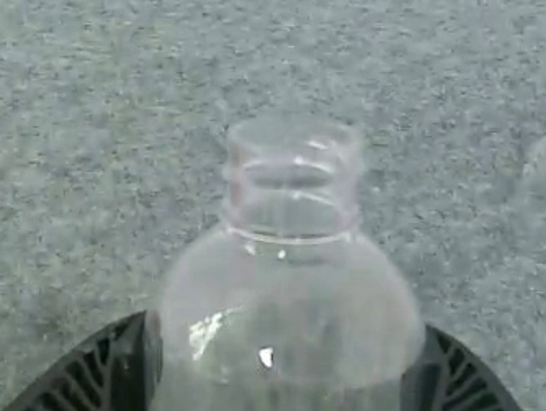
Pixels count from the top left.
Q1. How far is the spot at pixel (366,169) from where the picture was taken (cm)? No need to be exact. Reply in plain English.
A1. From where the picture was taken, the spot at pixel (366,169) is about 38 centimeters away.

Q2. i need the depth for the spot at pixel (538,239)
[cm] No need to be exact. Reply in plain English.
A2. The camera sees the spot at pixel (538,239) at a depth of 36 centimeters.

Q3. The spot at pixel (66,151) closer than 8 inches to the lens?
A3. Nope.

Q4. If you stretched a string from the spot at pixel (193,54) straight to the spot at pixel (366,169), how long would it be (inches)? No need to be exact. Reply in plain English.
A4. The estimated distance from the spot at pixel (366,169) to the spot at pixel (193,54) is 5 inches.

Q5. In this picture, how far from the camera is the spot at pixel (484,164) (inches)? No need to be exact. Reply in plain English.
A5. The range from the camera to the spot at pixel (484,164) is 15 inches.

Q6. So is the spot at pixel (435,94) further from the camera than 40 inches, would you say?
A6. Nope.

